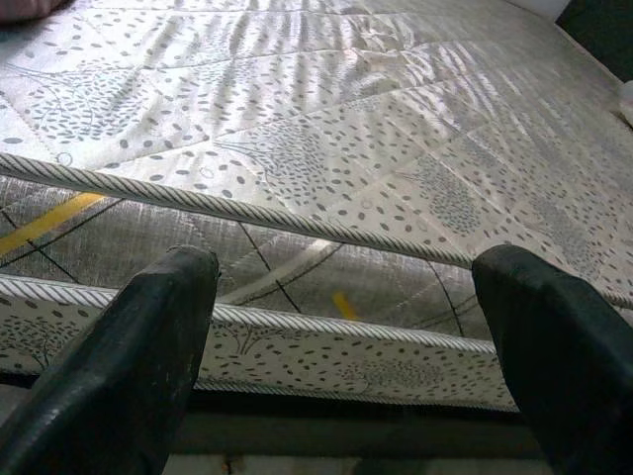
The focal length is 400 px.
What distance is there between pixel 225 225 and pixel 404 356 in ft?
0.603

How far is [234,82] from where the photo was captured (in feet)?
1.203

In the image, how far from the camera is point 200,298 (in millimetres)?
86

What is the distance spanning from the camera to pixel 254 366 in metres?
0.331

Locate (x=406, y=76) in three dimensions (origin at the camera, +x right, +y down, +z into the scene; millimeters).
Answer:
(118, -208, 538)

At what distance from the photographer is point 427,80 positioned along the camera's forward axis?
0.558 meters

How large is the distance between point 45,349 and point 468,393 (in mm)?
379

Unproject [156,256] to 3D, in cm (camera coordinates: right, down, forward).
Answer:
(-10.0, 1.6, 25.0)

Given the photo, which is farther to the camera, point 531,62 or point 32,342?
point 531,62

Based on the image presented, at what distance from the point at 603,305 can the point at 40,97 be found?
31.6 centimetres

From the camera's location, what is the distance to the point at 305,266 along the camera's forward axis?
0.903 feet

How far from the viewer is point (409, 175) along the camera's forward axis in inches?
14.63

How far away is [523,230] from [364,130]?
18.1 centimetres

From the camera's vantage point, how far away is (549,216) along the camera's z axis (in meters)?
0.425

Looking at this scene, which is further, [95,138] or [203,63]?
[203,63]

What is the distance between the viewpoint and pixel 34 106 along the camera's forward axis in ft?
0.835

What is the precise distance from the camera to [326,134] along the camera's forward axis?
0.366 metres

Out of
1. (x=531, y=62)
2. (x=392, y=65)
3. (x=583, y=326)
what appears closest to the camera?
(x=583, y=326)

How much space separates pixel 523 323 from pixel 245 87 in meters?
0.342

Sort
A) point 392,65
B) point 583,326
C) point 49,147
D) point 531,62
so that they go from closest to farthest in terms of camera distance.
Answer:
point 583,326 < point 49,147 < point 392,65 < point 531,62

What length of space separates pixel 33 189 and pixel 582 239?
1.566 ft

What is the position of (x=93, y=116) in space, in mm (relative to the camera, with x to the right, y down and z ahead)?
(-150, -77, 268)

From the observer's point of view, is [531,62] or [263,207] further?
[531,62]
